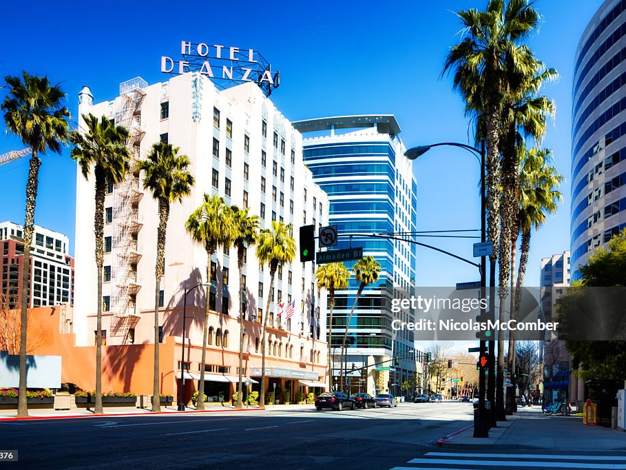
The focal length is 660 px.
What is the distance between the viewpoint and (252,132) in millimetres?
71114

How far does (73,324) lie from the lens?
63838 millimetres

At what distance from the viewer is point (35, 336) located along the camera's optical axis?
65456 millimetres

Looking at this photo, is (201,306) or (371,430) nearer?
(371,430)

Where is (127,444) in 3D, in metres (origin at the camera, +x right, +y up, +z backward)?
(-4.91, -5.55, -17.49)

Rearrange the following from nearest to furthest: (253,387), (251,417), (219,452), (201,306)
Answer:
(219,452) < (251,417) < (201,306) < (253,387)

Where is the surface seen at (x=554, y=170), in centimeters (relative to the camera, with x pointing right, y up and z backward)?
(1706, 455, -4668)

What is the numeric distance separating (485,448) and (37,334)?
56040mm

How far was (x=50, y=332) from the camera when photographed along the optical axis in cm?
6421

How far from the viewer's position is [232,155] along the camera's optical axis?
66.7m

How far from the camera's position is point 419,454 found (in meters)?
17.7

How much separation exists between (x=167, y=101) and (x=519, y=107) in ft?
118

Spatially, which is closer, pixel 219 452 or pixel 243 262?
pixel 219 452

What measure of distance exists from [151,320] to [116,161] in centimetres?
1994

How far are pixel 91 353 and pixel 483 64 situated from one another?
44.7 meters

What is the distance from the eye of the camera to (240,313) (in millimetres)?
60146

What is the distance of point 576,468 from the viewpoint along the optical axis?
1479 centimetres

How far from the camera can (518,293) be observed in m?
47.4

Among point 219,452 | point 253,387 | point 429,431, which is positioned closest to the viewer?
point 219,452

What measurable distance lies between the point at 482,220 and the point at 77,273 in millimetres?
48272

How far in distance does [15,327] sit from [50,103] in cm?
4470

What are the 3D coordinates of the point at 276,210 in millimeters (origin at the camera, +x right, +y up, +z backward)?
(-4313, 2886, -77993)

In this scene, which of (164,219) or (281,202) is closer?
(164,219)
